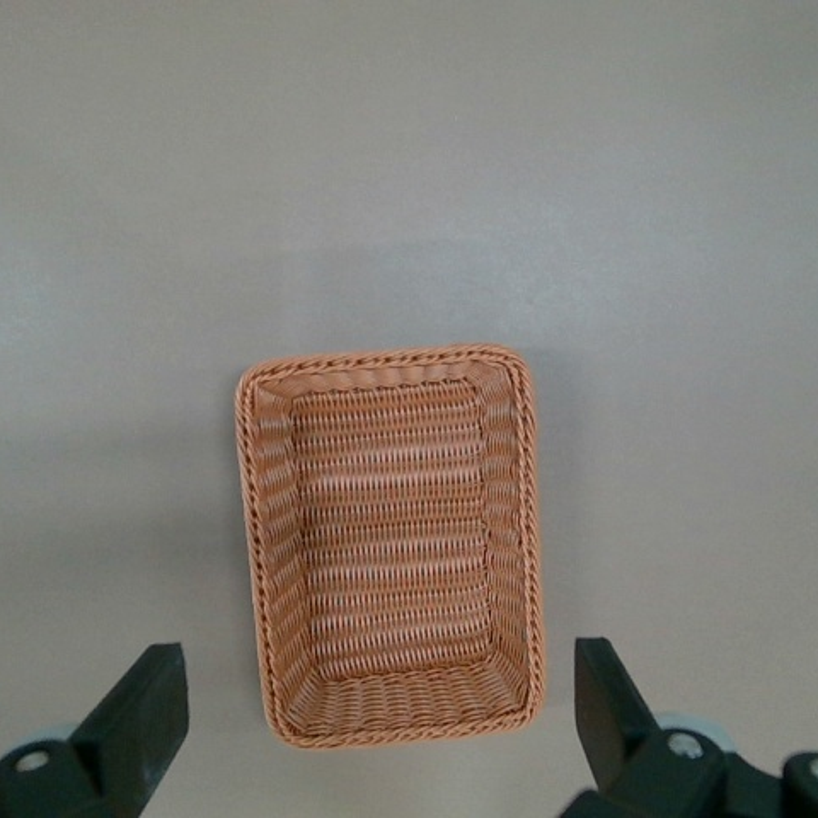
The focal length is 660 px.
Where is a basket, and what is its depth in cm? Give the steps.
Location: (389, 460)
Opposite edges: (380, 353), (409, 741)
Apparent span = √((409 - 380)² + (741 - 353)²) = 389 px
Real span ≈ 33.8 cm
Depth = focal length × real span / apparent span = 660 × 33.8 / 389 = 57.3 cm
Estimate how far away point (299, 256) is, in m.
0.588
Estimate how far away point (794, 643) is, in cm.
64.1
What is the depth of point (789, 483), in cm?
62.5
